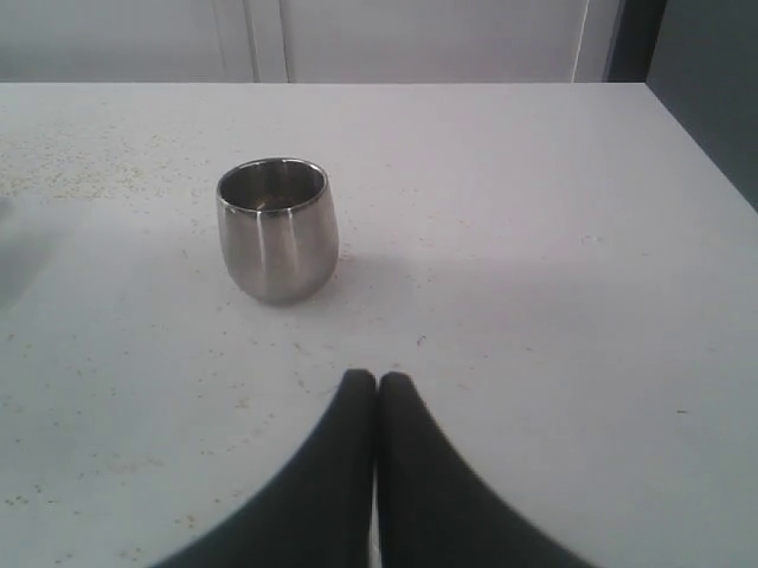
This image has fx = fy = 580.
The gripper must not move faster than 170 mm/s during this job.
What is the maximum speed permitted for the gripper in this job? The maximum permitted speed is 170 mm/s.
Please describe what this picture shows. A shiny, open-topped cup stands on a pale, speckled surface, with dark gripper fingers reaching in from the bottom edge.
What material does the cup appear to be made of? Metal, possibly steel.
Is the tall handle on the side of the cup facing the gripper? The cup has no visible handle.
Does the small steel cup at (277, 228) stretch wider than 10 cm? no
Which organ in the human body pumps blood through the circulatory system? The heart pumps blood through the circulatory system.
